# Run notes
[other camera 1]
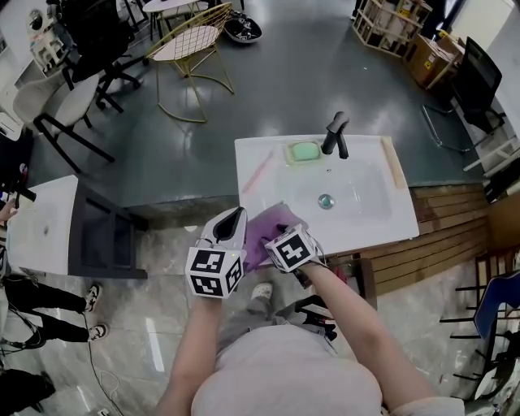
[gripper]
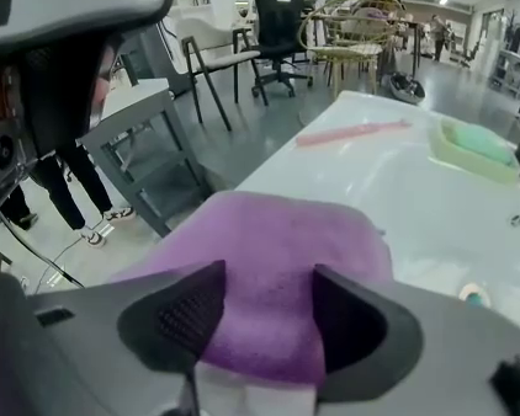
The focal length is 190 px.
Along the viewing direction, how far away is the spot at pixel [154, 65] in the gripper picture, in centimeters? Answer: 153.3cm
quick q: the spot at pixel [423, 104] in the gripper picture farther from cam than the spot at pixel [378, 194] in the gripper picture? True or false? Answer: True
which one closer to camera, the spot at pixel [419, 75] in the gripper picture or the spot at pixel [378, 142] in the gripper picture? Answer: The spot at pixel [378, 142] in the gripper picture
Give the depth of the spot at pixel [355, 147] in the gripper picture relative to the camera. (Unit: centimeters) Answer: 19.2cm
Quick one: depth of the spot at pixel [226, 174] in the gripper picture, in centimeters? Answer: 93.8cm
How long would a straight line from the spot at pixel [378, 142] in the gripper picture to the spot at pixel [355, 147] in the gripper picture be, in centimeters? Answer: 3.4cm
